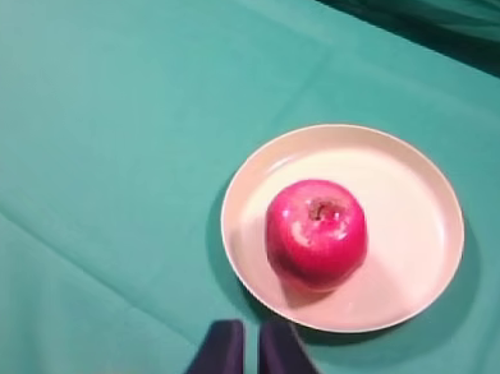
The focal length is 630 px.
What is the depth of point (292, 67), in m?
0.606
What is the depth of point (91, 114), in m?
0.587
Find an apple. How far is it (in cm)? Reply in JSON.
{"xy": [316, 238], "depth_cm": 42.4}
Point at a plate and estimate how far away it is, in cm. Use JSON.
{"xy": [407, 199], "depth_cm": 51.6}
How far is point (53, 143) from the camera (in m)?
0.570
